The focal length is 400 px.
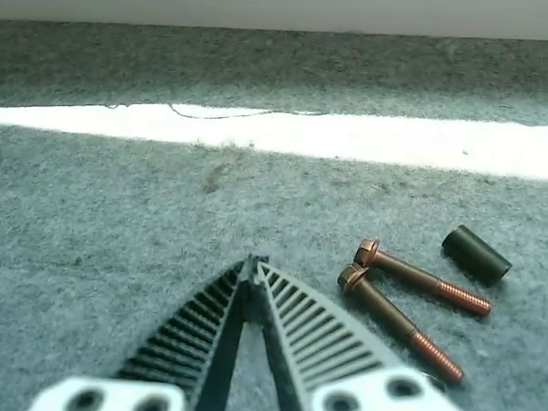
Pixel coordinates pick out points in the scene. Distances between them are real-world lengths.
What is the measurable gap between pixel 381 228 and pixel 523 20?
296 mm

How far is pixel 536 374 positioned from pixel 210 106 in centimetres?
28.3

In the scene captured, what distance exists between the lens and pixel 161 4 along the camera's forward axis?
0.414m

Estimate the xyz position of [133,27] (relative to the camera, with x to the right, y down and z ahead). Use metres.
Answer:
(-0.148, -0.188, 0.425)

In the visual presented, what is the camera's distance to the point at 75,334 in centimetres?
21.1

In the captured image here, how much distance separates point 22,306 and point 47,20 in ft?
1.152

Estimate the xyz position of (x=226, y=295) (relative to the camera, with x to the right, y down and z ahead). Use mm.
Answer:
(-14, 26, 114)

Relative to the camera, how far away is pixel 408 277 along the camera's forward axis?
0.223 metres

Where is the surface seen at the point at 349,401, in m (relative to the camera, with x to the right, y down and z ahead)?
(0.013, 0.035, 0.072)

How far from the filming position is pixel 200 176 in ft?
0.931

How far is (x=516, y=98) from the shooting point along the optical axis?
0.341 m

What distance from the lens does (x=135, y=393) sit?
0.071 m

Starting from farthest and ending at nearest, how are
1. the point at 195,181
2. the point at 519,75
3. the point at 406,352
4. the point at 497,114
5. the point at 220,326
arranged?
the point at 519,75 → the point at 497,114 → the point at 195,181 → the point at 406,352 → the point at 220,326

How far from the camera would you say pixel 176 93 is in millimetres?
348

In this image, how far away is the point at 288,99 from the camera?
13.46 inches

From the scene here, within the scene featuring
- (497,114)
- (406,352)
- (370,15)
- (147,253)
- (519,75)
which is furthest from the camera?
(370,15)

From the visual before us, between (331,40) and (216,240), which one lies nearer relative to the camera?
(216,240)

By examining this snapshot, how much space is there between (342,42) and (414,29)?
0.076 metres

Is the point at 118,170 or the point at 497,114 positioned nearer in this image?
the point at 118,170

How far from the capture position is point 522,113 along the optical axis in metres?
0.327

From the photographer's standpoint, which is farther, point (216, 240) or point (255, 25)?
point (255, 25)

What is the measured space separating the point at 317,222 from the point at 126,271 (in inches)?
4.68

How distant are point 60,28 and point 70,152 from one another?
20.3cm
